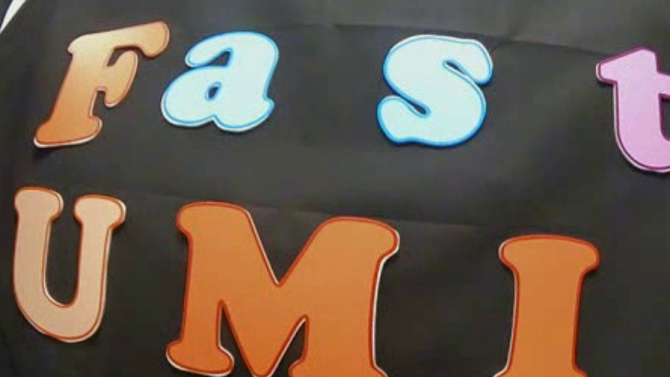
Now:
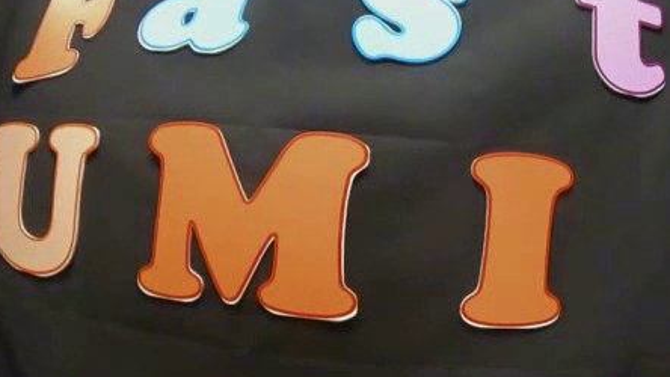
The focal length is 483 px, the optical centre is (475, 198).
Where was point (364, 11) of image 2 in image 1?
[389, 91]
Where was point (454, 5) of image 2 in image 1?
[478, 85]
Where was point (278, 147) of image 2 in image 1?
[307, 231]
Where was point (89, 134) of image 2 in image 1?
[115, 208]
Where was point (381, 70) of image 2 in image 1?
[407, 153]
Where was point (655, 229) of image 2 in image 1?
out of view
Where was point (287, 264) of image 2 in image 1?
[318, 345]
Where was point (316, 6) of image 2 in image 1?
[340, 85]
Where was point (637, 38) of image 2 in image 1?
[658, 112]
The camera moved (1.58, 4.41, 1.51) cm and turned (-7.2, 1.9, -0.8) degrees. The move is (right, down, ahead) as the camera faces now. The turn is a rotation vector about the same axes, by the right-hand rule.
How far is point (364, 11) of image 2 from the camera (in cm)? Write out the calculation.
Match in image 1: (389, 91)
Lens distortion: too large to triangulate
Depth ≈ 67.6 cm
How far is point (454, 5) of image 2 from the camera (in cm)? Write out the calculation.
Match in image 1: (478, 85)
Lens distortion: too large to triangulate
Depth ≈ 69.9 cm
